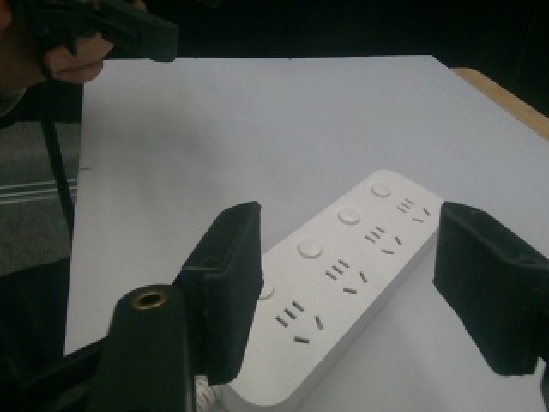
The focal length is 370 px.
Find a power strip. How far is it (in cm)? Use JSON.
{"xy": [337, 266], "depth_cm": 23.0}
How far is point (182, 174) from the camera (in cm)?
32.1
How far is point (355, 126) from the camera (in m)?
0.424
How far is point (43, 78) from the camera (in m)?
0.302
